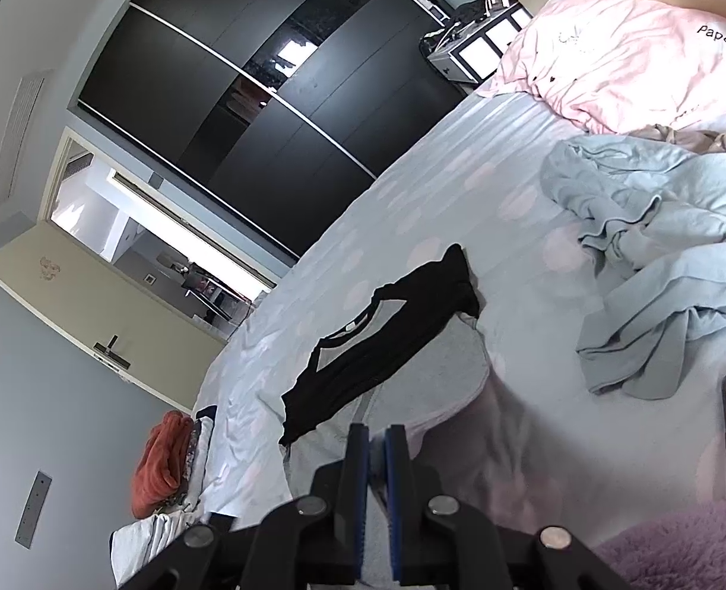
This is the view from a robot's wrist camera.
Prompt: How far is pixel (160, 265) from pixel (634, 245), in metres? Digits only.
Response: 5.67

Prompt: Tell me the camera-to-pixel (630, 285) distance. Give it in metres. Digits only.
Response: 0.20

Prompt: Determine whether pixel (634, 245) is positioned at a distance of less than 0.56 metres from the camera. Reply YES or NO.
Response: YES

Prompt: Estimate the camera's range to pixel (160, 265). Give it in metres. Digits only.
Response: 4.85

